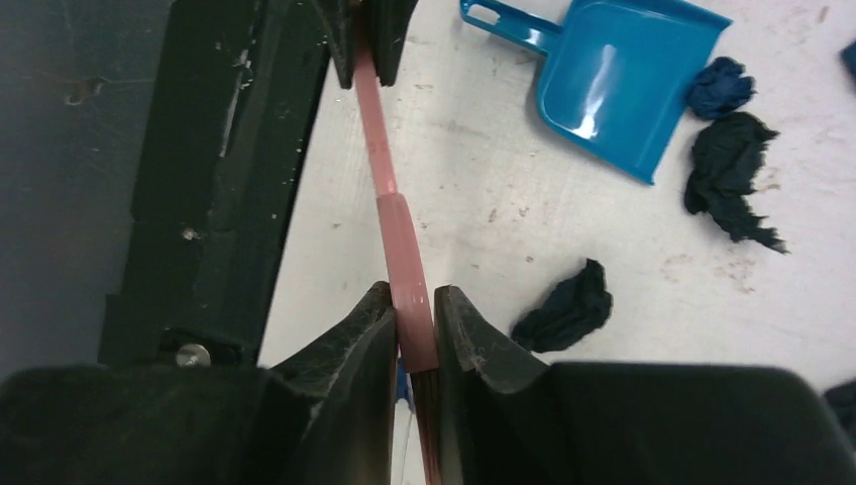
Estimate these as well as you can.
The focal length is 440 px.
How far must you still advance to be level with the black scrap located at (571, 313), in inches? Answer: I'd say 3.5 in.
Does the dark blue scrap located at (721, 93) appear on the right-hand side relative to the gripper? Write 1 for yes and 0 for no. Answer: 1
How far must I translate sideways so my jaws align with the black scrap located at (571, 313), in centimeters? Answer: 11.5 cm right.
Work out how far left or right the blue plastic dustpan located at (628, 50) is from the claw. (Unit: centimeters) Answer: That's 15.6 cm right.
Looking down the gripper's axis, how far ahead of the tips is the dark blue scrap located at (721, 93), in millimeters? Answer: That'd be 194 mm.
